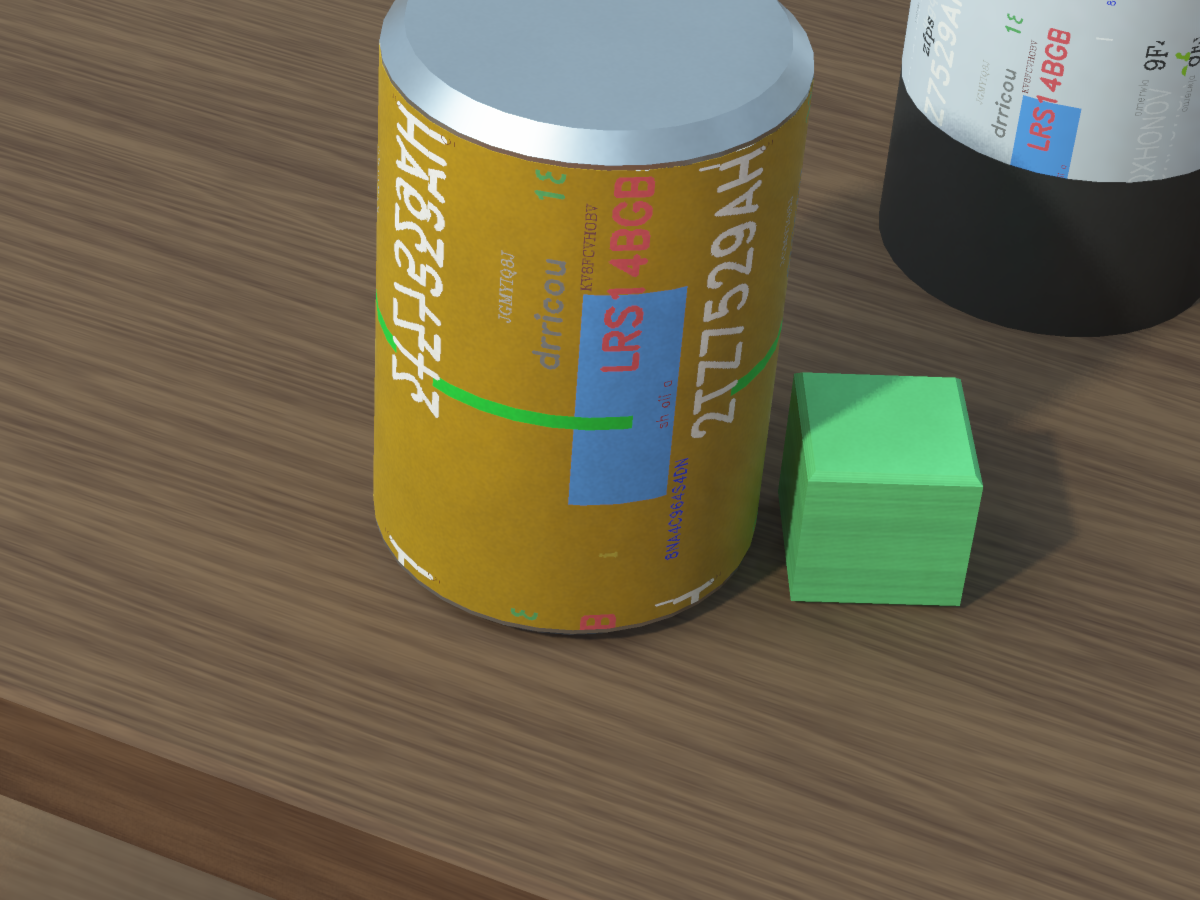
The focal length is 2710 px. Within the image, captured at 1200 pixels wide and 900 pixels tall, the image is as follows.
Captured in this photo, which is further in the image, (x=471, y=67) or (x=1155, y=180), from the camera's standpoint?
(x=1155, y=180)

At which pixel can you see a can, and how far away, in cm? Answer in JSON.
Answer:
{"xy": [581, 297], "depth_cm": 44.9}

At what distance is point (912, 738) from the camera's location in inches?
19.16

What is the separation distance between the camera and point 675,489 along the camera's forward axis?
481 mm

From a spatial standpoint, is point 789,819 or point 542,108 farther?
point 789,819

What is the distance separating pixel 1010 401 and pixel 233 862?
0.19 m

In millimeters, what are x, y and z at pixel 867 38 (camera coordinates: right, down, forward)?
(67, -103, 679)

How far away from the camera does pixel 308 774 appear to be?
1.544ft

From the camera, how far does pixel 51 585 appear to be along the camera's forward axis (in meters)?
0.50

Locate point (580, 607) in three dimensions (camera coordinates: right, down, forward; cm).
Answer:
(-0.4, 2.9, 49.3)

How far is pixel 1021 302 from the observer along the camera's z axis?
22.89 inches

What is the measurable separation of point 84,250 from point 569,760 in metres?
0.18

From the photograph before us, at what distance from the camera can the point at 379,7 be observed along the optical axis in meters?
0.68

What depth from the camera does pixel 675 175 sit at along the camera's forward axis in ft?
1.43

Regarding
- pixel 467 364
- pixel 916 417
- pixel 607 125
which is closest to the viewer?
pixel 607 125

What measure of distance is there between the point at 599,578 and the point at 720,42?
99 millimetres

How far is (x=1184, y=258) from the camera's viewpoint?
0.58 m

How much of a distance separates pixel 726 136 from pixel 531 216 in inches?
1.34
